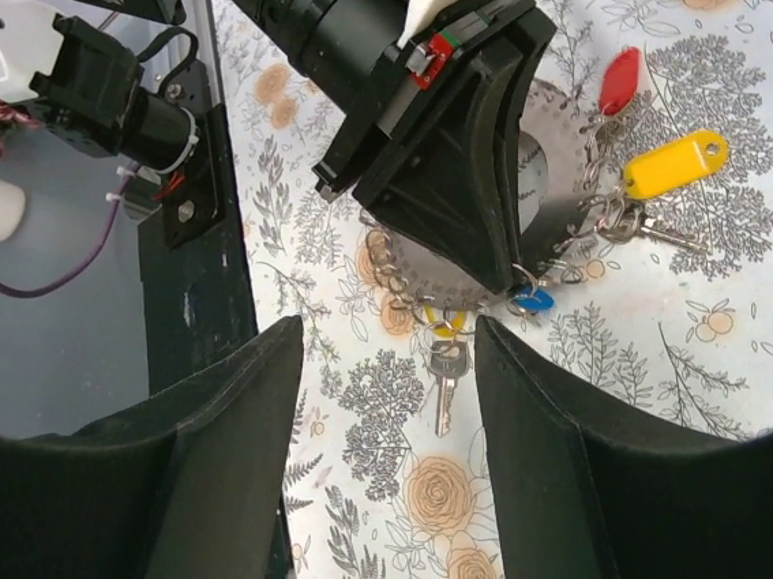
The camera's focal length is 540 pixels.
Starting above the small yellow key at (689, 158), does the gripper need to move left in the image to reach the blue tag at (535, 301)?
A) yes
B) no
A
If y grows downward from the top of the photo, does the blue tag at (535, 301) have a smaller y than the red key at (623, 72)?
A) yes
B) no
B
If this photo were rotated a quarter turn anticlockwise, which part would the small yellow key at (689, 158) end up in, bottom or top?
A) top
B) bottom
A
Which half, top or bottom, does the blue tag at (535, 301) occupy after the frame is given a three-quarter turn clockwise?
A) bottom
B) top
B
